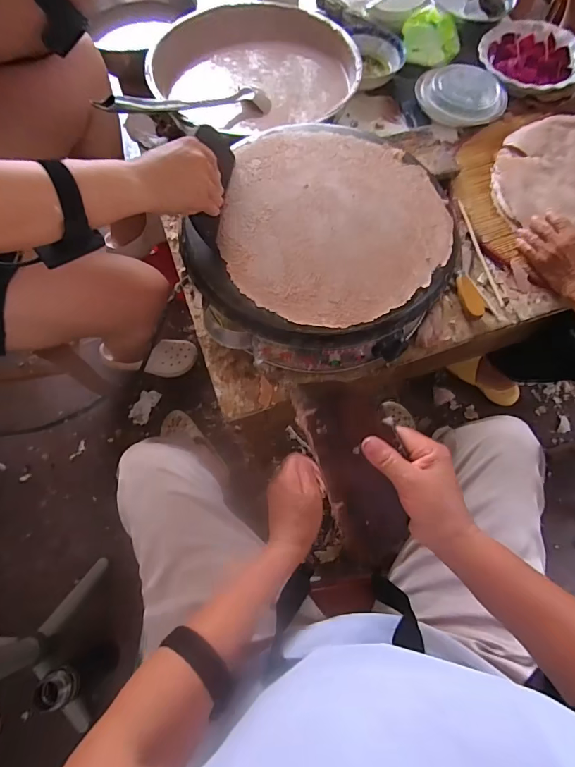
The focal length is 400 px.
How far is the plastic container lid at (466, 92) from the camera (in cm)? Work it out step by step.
Endpoints: (415, 95), (507, 95)
True span ≈ 19.1 cm
Apparent span = 507 - 415 = 92 px
Distance = focal length · true span / apparent span = 400 · 19.1 / 92 = 83.0 cm
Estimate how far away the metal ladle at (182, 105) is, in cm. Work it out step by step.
Endpoints: (93, 102), (270, 102)
True span ≈ 29.7 cm
Apparent span = 270 - 93 = 177 px
Distance = focal length · true span / apparent span = 400 · 29.7 / 177 = 67.1 cm
